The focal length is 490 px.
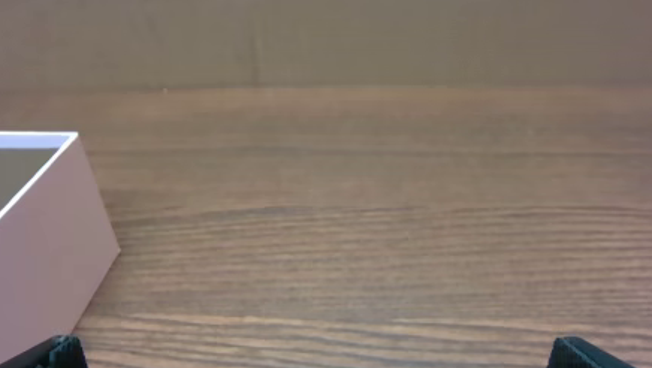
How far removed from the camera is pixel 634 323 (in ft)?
1.009

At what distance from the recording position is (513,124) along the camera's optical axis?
52.4cm

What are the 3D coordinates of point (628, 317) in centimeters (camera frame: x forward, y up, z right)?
(31.2, -8.5, 19.2)

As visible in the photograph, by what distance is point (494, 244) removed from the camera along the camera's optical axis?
0.371 m

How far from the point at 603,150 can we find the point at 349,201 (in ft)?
0.851

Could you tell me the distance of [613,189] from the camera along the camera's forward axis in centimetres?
42.6

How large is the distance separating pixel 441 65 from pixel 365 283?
1.179 ft

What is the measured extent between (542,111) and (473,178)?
16.9 cm

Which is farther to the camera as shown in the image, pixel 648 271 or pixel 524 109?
pixel 524 109

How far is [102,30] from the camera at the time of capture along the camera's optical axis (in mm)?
589

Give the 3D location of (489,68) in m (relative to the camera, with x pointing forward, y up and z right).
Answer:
(0.604, 0.142, 0.201)

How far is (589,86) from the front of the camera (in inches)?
23.70

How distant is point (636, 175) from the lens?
442 mm

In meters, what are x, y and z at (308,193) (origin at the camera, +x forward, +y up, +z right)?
(0.430, -0.009, -0.015)

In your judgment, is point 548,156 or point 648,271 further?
point 548,156

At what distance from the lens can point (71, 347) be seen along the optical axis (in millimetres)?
89

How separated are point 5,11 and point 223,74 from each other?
0.901 ft

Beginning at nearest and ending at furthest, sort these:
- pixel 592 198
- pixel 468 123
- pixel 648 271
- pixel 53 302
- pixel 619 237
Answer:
1. pixel 53 302
2. pixel 648 271
3. pixel 619 237
4. pixel 592 198
5. pixel 468 123

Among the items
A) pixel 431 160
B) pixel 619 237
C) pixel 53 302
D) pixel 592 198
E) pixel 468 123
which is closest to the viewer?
pixel 53 302

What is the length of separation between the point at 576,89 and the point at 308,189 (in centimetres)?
37.5

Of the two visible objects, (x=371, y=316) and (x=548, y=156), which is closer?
(x=371, y=316)

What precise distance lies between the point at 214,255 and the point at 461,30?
15.78 inches

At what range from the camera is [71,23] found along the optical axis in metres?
0.585
